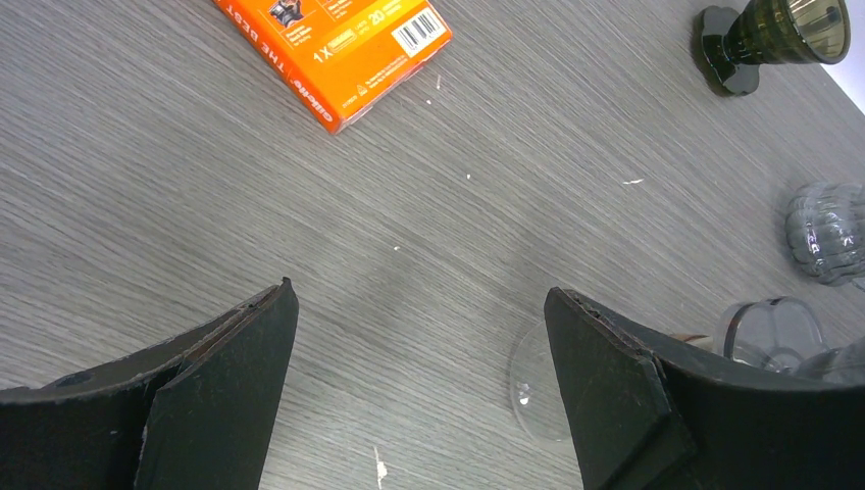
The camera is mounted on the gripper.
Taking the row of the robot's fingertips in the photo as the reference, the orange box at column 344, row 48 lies above it.
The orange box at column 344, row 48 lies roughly 0.169 m from the fingertips.
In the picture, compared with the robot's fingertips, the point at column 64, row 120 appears higher.
